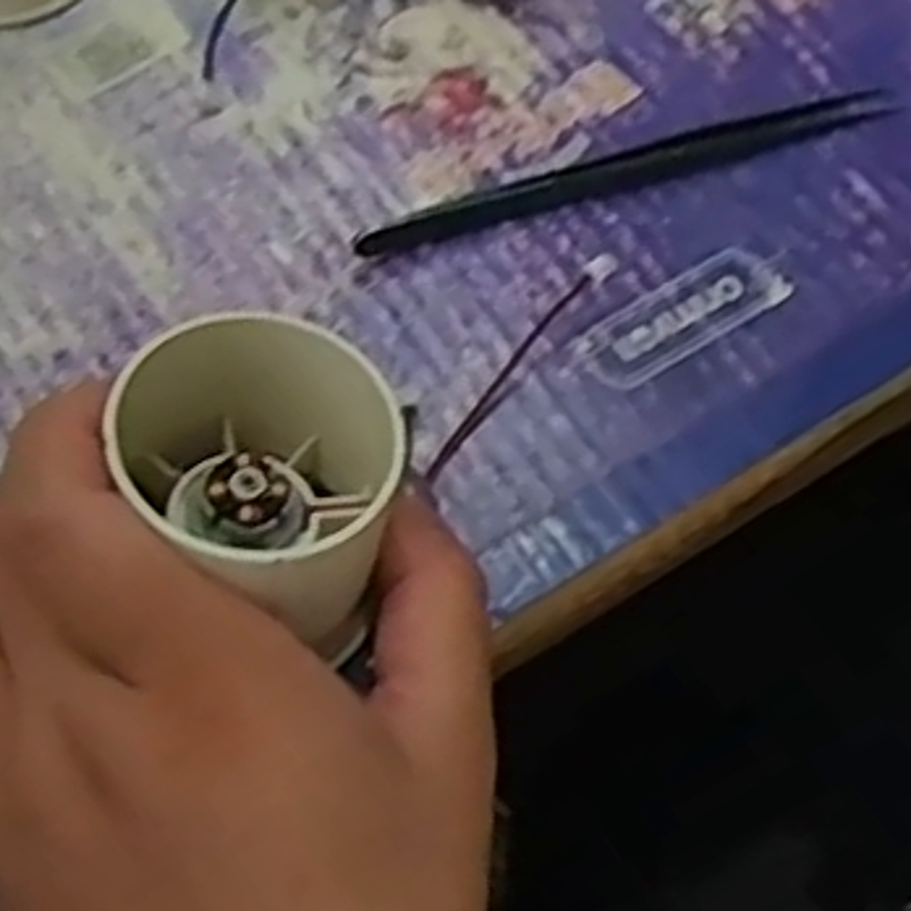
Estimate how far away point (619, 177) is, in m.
0.318
